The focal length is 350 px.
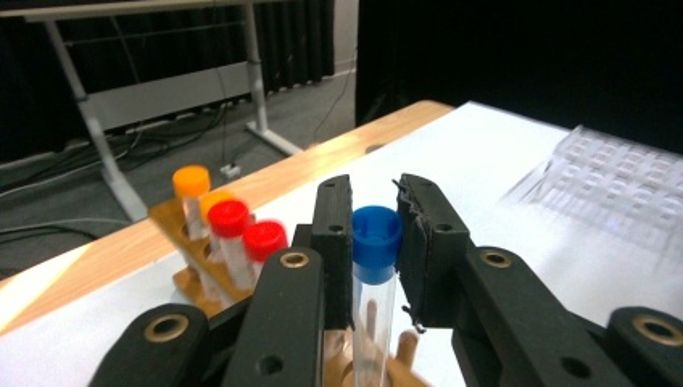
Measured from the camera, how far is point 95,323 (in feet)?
0.899

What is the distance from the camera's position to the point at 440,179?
45.1 cm

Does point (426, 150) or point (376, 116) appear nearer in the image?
point (426, 150)

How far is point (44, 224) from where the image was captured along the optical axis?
4.263 ft

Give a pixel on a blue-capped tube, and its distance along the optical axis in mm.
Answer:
[376, 274], 93 mm

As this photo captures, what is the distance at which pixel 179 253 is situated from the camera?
0.336 metres

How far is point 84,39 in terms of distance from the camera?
1.462 m

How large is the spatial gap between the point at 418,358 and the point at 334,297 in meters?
0.208

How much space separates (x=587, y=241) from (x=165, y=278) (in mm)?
416

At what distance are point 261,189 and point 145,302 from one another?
0.204 metres

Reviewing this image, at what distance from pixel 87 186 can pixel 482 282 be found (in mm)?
1832

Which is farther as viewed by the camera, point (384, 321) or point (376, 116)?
point (376, 116)

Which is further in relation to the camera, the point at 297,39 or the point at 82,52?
the point at 297,39

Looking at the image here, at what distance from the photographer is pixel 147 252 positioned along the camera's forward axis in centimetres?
36.1

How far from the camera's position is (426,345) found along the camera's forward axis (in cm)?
25.9

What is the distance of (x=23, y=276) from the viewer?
33.2 centimetres

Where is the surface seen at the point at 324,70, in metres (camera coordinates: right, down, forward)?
(-0.118, -0.929, 2.630)

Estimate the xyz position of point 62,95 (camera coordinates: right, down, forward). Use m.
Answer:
(-1.335, -0.468, 1.661)
